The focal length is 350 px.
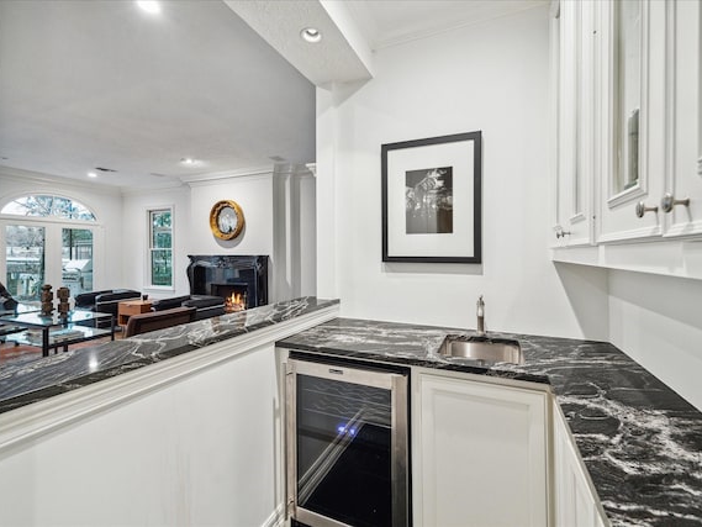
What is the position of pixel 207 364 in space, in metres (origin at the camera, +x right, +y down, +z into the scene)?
(-0.57, 0.40, 1.38)

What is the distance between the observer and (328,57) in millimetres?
2013

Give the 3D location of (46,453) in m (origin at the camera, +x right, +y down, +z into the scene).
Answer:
(-0.76, 0.48, 0.87)

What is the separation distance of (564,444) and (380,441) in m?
0.79

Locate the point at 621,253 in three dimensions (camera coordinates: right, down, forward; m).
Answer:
(0.67, -0.02, 0.88)

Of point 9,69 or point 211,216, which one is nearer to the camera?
point 9,69

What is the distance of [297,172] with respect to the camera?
19.7 ft

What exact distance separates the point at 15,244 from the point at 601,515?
840 centimetres

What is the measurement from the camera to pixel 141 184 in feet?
23.9

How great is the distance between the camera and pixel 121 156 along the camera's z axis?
16.9 feet

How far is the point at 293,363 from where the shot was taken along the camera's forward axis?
1.74 meters

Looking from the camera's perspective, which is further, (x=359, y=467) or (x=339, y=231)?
(x=339, y=231)

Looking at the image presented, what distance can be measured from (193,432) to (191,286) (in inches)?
223

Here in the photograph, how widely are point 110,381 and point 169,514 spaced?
1.87 feet

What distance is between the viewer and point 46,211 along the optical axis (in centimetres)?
656

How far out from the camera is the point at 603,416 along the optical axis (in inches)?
40.5

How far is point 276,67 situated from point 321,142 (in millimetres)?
846

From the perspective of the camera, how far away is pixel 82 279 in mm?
7184

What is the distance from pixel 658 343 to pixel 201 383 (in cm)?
172

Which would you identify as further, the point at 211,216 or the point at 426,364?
the point at 211,216

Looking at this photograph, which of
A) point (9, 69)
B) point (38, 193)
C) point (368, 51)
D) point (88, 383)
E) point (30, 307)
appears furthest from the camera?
point (38, 193)

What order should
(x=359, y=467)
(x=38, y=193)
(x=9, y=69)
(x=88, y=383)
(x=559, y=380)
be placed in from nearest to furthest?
(x=88, y=383) → (x=559, y=380) → (x=359, y=467) → (x=9, y=69) → (x=38, y=193)

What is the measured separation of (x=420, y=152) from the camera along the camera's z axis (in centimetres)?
210
